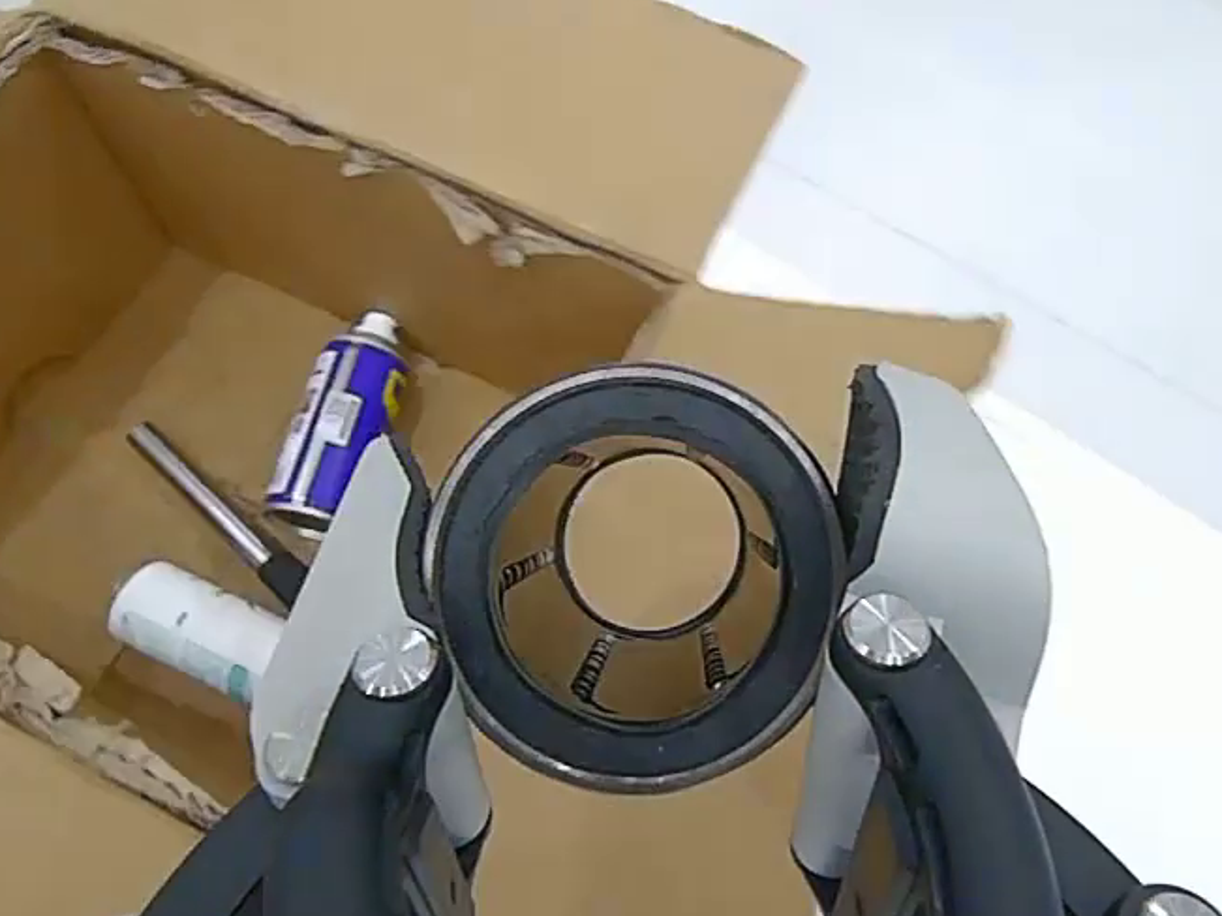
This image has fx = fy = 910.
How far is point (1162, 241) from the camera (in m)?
1.504
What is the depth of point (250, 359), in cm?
47.4
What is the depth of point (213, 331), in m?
0.479
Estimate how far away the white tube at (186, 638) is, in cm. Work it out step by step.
Actual span ~ 3.7 cm
Edges: (171, 669), (213, 585)
Apparent span = sqrt((213 - 171)**2 + (669 - 585)**2) = 94 px
Depth = focal length * actual span / apparent span = 910 * 3.7 / 94 = 35.8 cm
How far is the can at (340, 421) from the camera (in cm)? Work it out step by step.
Actual span ~ 11.1 cm
Edges: (301, 524), (383, 312)
Apparent span = sqrt((383 - 301)**2 + (524 - 312)**2) = 227 px
Depth = focal length * actual span / apparent span = 910 * 11.1 / 227 = 44.5 cm
